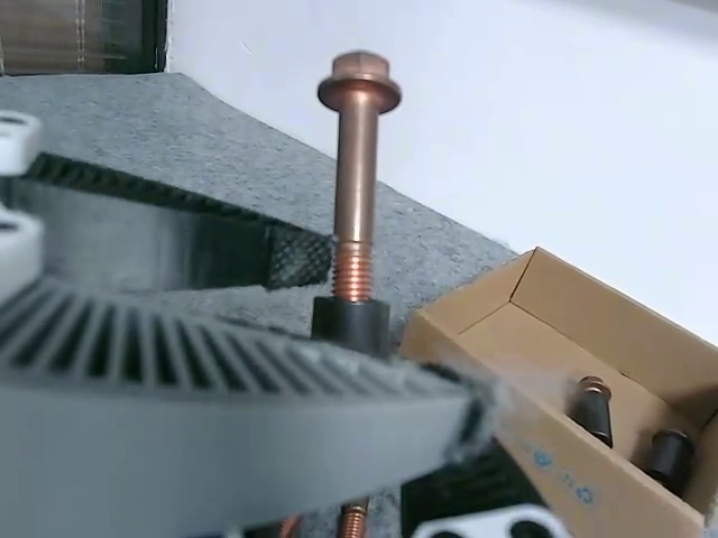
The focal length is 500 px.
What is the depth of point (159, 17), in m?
0.655
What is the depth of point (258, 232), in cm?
11.4
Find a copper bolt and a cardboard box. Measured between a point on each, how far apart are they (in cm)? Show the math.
Copper bolt: at (360, 90), depth ~ 11.0 cm
Cardboard box: at (536, 322), depth ~ 37.4 cm
Offset in the image plane ~ 14.6 cm
Depth offset = 37.4 - 11.0 = 26.4 cm
Distance = sqrt(offset in the image plane**2 + depth offset**2) = sqrt(14.6**2 + 26.4**2) = 30.2 cm
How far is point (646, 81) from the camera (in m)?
0.375
